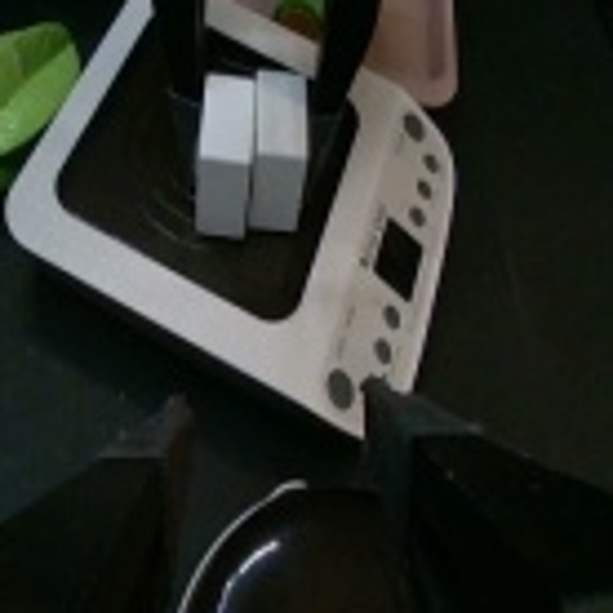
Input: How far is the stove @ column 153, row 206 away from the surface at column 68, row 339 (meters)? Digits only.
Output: 0.06
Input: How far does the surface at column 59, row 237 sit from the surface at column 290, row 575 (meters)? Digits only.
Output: 0.13
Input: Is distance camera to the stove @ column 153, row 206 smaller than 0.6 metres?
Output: Yes
